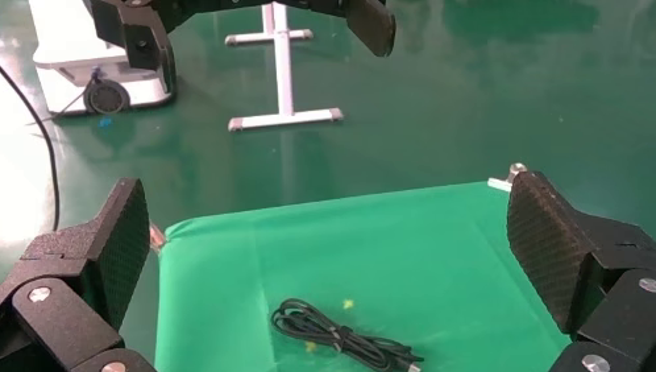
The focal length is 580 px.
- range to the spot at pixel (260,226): 0.877 m
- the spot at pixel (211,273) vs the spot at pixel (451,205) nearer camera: The spot at pixel (211,273)
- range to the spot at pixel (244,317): 0.741 m
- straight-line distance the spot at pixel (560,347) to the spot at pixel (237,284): 0.407 m
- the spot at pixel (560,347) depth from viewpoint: 0.694 m
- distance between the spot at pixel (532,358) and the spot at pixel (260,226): 0.413 m
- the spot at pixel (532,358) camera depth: 0.682 m
